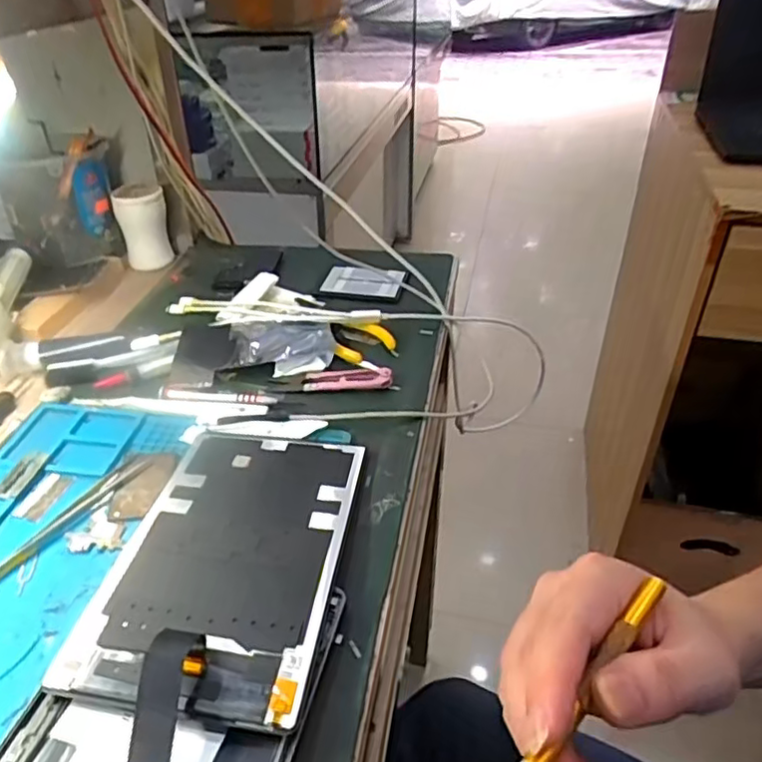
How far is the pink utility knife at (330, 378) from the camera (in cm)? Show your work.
Opposite edges: (280, 384), (393, 380)
Real size across the view ≈ 9.1 cm
Size in pixels = √((393 − 280)² + (384 − 380)²) = 113 px
Focal length ≈ 640 px
Distance from the camera = focal length × real size ÷ size in pixels = 640 × 9.1 ÷ 113 = 51.5 cm
